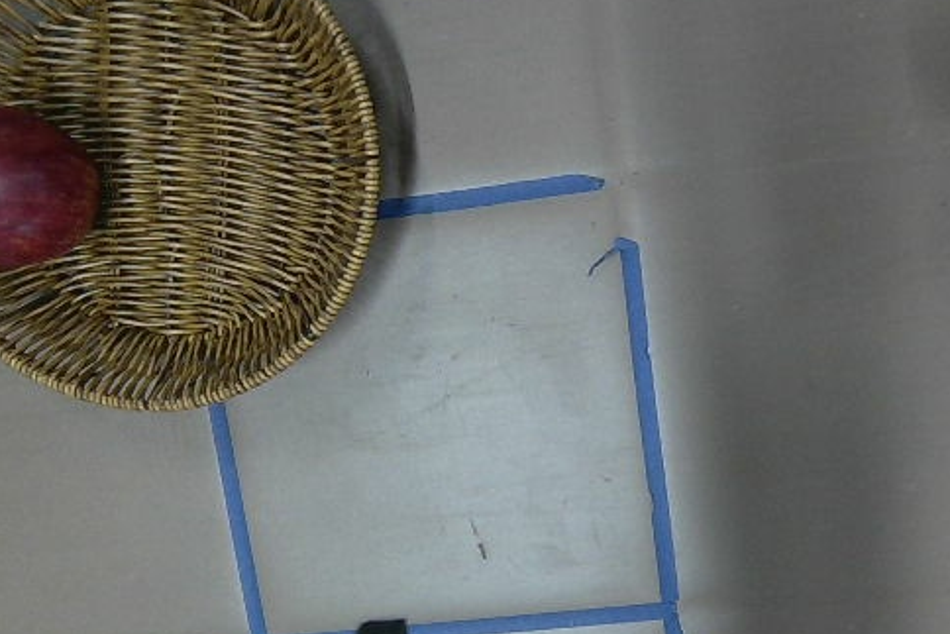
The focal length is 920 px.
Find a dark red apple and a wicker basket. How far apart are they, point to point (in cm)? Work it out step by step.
Dark red apple: pixel (28, 179), depth ≈ 43.2 cm
Wicker basket: pixel (138, 18), depth ≈ 46.4 cm
Difference across the image ≈ 9.5 cm
Depth difference = 46.4 − 43.2 = 3.2 cm
Distance = √(difference across the image² + depth difference²) = √(9.5² + 3.2²) = 10.0 cm
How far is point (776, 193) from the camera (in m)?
0.466
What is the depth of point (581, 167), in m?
0.469
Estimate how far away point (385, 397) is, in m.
0.499
